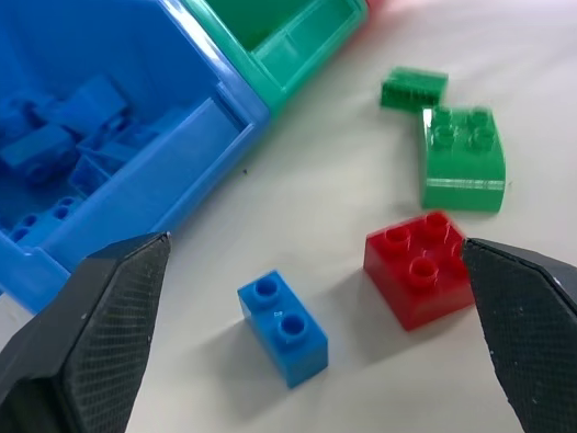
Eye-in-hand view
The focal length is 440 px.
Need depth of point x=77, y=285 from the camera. About 7.1cm.
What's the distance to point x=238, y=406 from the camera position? About 13.7cm.
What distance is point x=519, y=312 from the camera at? About 8.0cm.
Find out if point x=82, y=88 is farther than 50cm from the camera No.
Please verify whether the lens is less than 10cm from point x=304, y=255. No.
